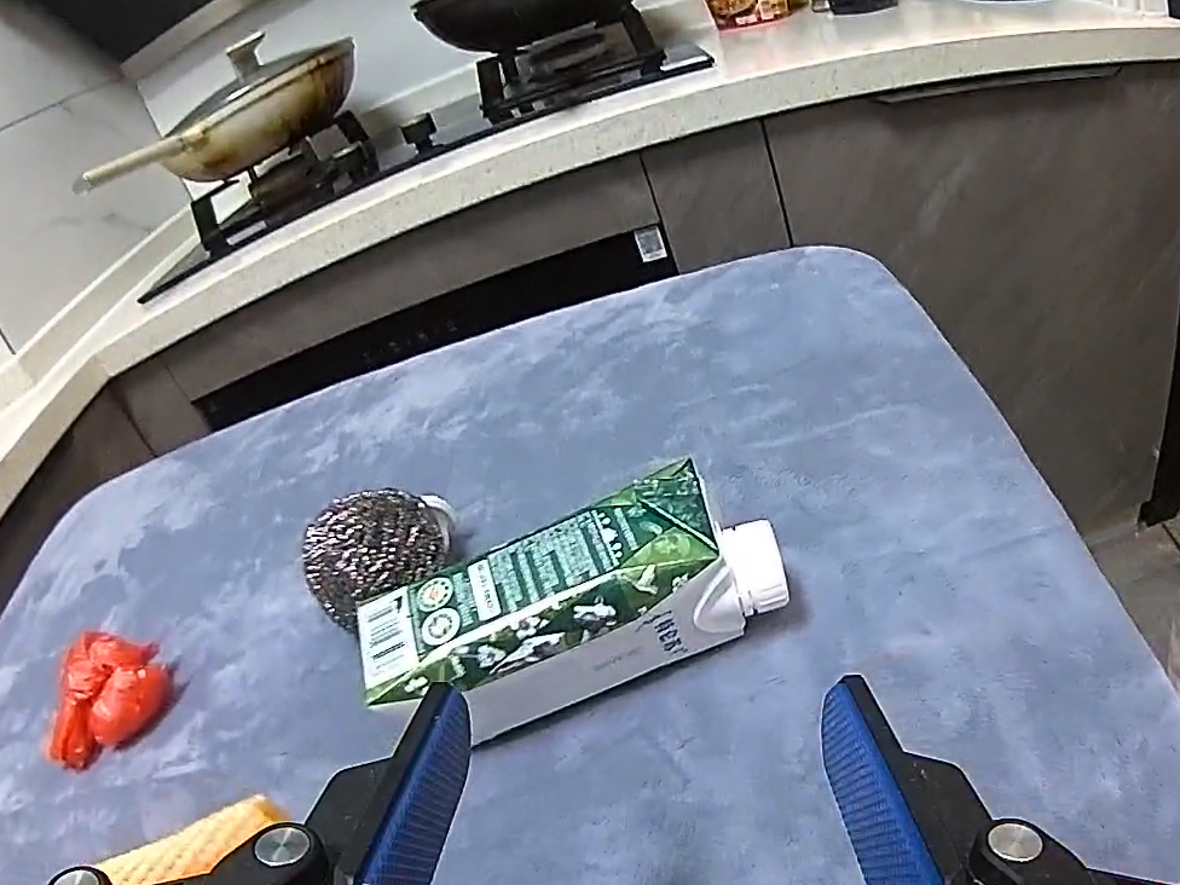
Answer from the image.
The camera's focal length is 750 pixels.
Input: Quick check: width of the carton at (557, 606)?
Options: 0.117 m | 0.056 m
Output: 0.056 m
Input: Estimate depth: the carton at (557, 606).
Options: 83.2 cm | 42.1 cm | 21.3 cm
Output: 21.3 cm
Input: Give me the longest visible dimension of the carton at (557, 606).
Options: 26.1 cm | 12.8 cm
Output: 12.8 cm
